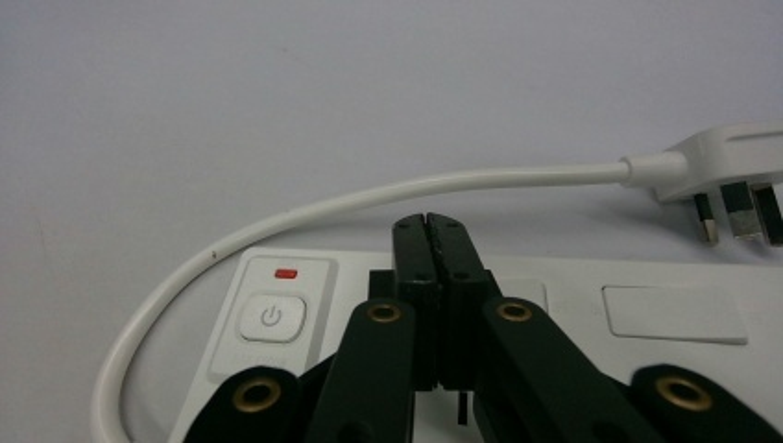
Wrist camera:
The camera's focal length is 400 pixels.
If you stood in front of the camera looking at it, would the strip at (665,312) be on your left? Yes.
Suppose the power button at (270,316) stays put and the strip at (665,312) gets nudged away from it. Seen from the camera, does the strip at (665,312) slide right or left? Right.
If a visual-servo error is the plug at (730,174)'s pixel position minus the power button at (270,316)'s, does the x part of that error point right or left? Right.
